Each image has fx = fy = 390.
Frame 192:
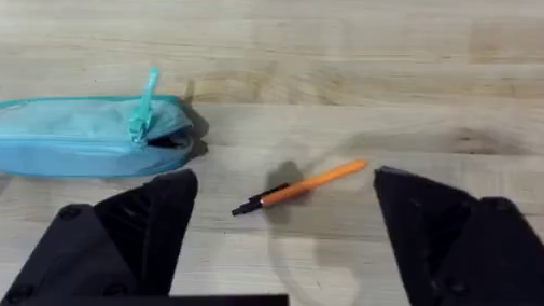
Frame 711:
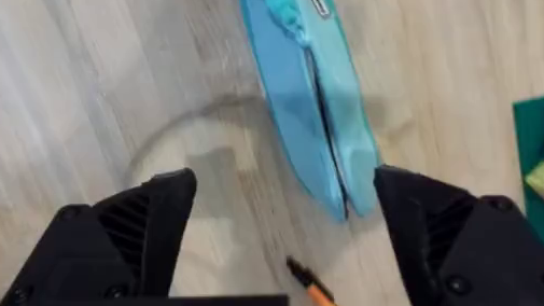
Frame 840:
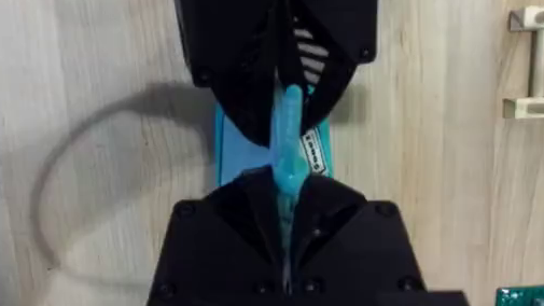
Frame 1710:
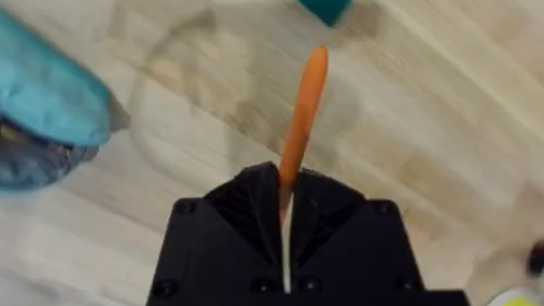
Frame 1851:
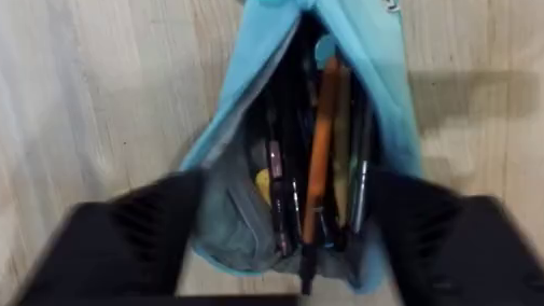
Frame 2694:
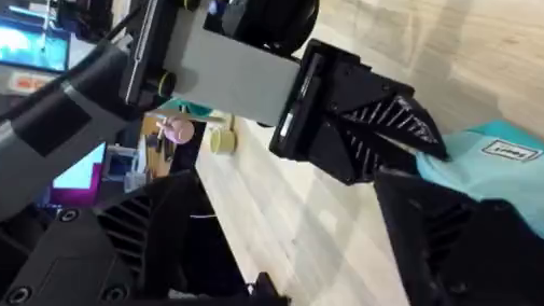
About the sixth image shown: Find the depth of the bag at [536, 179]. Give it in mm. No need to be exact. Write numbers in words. two hundred thirty-nine millimetres
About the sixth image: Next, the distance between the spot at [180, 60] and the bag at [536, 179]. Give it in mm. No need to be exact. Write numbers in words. two hundred forty-nine millimetres
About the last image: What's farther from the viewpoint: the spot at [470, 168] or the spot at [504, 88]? the spot at [504, 88]
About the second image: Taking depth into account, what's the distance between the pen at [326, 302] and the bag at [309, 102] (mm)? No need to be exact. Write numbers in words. two hundred twenty-three millimetres
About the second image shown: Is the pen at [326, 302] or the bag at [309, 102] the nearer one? the bag
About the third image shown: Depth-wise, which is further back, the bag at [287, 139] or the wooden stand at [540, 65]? the wooden stand
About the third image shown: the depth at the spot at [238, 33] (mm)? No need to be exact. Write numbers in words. one hundred sixty-two millimetres
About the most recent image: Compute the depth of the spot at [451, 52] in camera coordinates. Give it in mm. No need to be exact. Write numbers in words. three hundred sixty-nine millimetres
